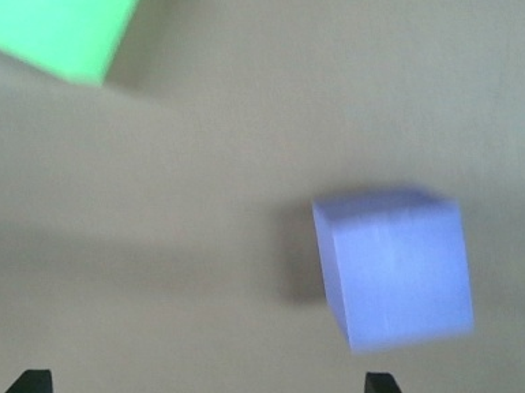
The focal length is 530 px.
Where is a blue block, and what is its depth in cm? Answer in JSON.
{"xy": [393, 254], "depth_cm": 23.7}
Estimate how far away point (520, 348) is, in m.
0.313
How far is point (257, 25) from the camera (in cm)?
27.7
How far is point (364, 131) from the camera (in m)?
0.288
